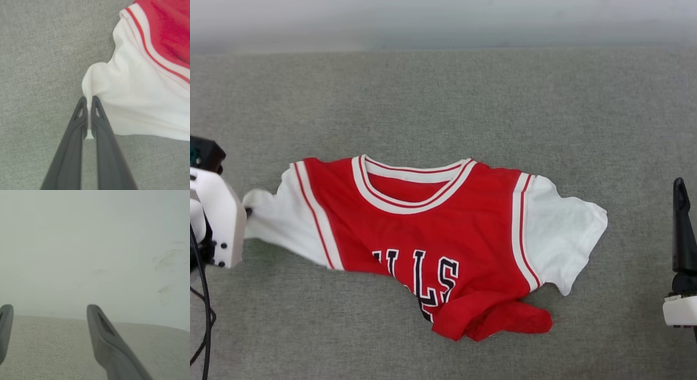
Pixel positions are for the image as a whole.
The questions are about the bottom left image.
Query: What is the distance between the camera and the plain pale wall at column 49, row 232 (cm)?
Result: 52.5 centimetres from the camera.
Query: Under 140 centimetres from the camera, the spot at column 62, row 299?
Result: Yes.
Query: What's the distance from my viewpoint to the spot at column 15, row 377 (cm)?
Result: Its depth is about 23.0 centimetres.
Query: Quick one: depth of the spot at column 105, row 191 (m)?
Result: 0.519 metres.
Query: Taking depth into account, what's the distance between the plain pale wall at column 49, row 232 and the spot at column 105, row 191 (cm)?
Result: Around 17.8 centimetres, point to point.
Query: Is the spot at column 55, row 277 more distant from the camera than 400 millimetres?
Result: Yes.
